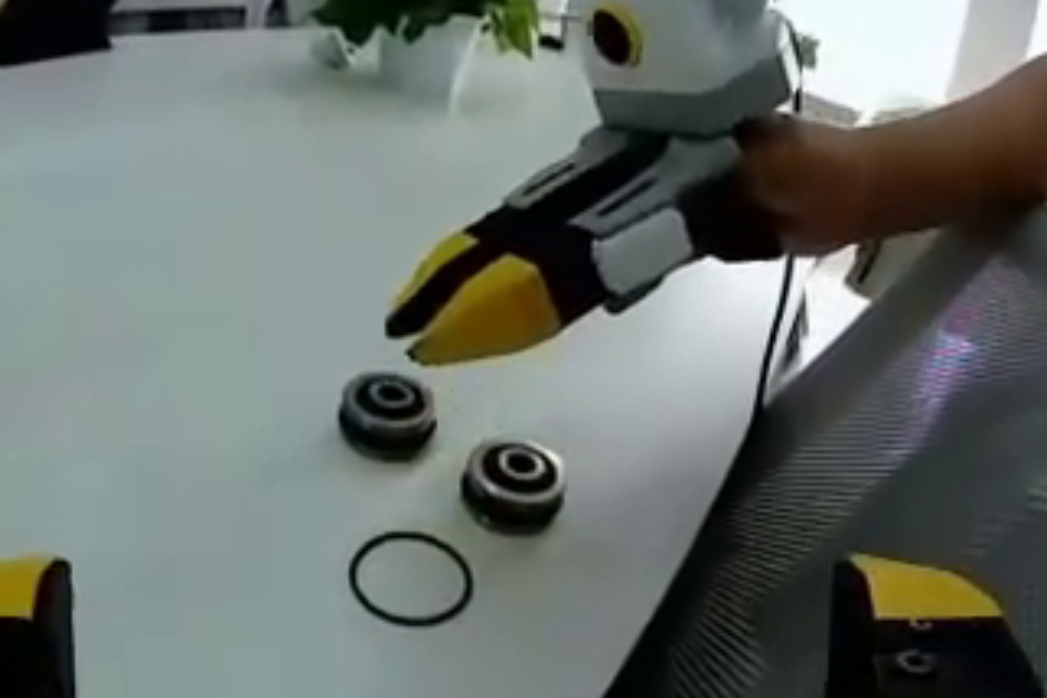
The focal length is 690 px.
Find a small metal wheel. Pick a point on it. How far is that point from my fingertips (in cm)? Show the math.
Where the fingertips would meet: pixel (496, 578), depth ≈ 11.6 cm
Small metal wheel: pixel (513, 481), depth ≈ 26.5 cm
Ahead = object depth - fingertip depth = 26.5 - 11.6 = 14.9 cm
Right of the fingertips ≈ 1.1 cm
Down from the fingertips ≈ 3.1 cm
Straight-line distance = sqrt(ahead^2 + right^2 + down^2) = sqrt(14.9^2 + 1.1^2 + 3.1^2) = 15.3 cm
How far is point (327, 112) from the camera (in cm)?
81.7
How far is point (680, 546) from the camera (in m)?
0.267
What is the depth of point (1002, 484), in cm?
15.9
